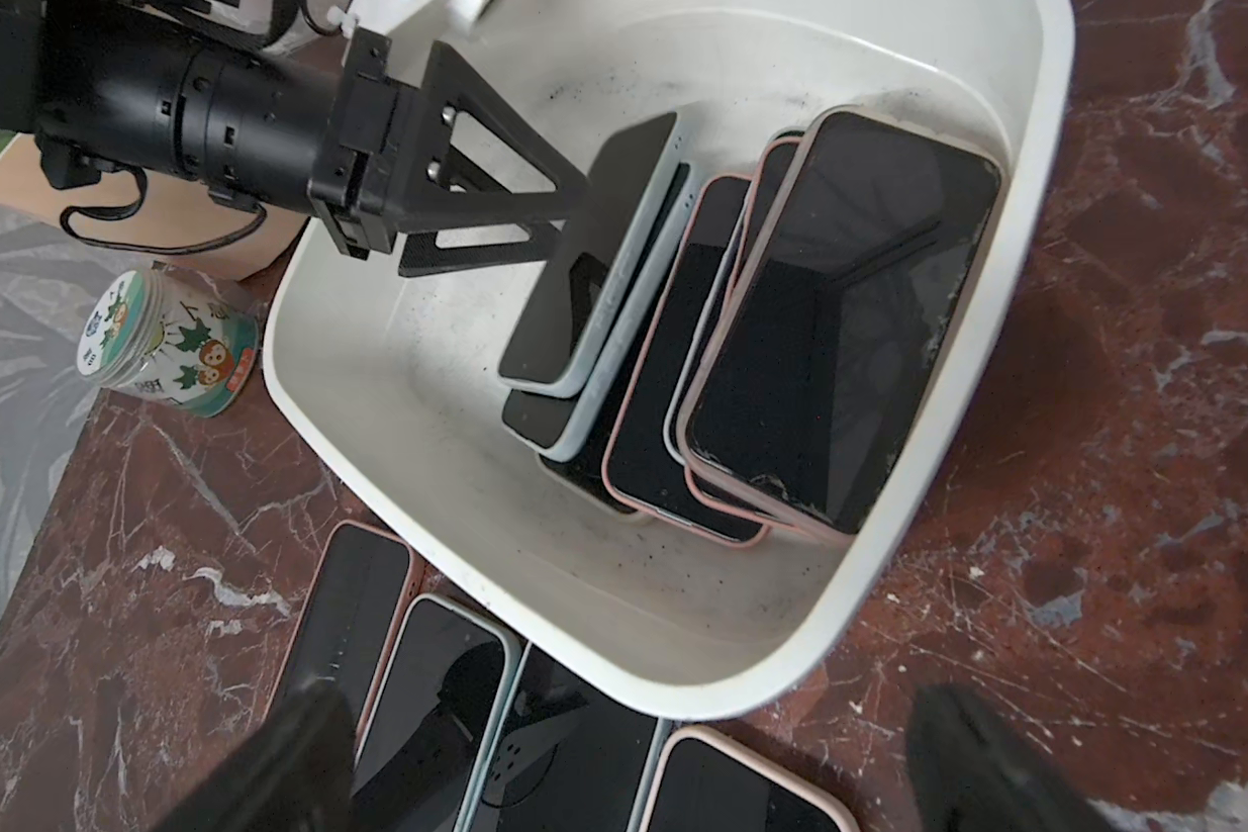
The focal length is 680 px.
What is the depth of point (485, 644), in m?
0.320
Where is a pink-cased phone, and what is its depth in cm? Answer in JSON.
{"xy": [344, 524], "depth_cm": 39.9}
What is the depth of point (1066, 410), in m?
0.245
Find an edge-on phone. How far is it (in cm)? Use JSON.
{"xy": [586, 275], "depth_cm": 31.9}
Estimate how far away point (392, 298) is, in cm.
43.6
